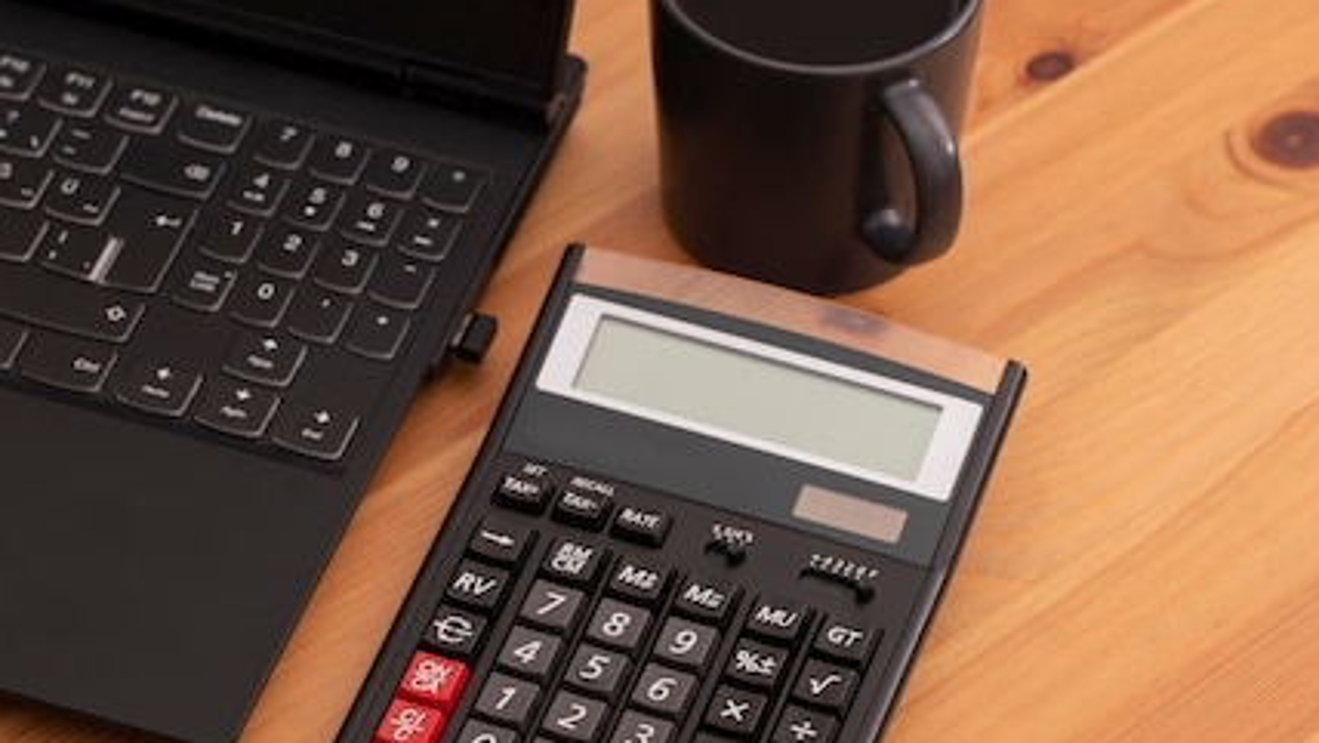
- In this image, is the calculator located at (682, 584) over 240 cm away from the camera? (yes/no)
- No.
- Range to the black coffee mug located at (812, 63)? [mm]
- 1192 mm.
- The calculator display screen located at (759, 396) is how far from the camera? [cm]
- 119.8 cm.
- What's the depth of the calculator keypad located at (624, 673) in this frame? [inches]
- 44.7 in.
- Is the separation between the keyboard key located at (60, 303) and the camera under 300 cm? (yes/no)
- Yes.
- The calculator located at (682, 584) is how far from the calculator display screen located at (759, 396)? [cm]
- 7.1 cm.
